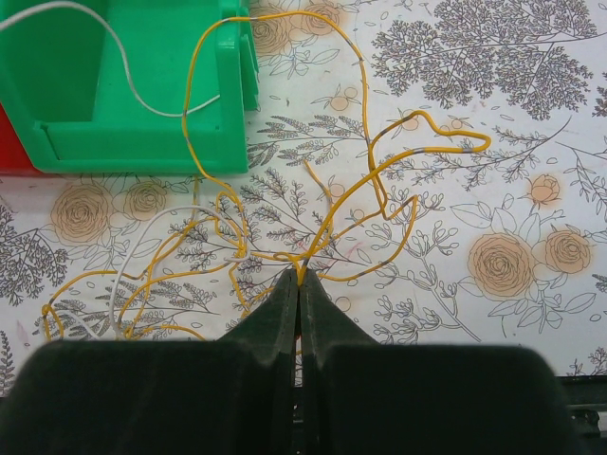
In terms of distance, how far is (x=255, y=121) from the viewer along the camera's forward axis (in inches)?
9.49

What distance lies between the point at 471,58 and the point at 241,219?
0.614 ft

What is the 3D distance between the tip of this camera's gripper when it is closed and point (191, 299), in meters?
0.096

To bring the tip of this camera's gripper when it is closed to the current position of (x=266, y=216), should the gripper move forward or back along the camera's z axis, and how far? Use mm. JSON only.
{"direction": "forward", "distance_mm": 78}

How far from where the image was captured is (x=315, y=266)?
0.724ft

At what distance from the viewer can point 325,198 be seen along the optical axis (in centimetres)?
22.9

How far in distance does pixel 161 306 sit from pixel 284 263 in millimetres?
76

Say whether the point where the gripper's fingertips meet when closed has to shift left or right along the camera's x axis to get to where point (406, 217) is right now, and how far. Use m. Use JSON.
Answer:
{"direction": "right", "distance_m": 0.063}

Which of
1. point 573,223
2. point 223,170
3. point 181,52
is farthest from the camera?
point 181,52

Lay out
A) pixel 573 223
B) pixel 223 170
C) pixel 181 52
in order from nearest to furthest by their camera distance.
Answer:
1. pixel 223 170
2. pixel 573 223
3. pixel 181 52

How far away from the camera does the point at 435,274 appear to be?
21.8 cm

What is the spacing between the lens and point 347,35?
253 mm

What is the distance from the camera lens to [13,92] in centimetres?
18.5

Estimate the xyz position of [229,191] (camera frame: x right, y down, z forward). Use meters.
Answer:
(-0.046, -0.025, 0.232)

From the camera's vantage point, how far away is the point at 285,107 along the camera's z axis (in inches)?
9.56

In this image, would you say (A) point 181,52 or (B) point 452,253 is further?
(A) point 181,52

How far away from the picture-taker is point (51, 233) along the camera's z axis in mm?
228

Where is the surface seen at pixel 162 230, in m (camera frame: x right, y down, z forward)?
(-0.086, -0.001, 0.227)

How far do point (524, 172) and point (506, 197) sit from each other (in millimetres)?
20

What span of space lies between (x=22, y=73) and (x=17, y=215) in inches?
3.50

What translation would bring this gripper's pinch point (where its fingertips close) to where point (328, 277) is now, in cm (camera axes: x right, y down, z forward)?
(1.6, 0.8, 7.0)

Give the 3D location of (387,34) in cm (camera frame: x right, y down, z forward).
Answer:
(5.7, -13.5, 25.3)

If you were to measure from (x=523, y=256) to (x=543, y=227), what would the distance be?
0.89 inches

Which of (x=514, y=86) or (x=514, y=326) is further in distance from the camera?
(x=514, y=86)

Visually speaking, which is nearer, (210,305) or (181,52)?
(210,305)

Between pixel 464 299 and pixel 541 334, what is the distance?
1.83 inches

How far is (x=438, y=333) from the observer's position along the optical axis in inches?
8.32
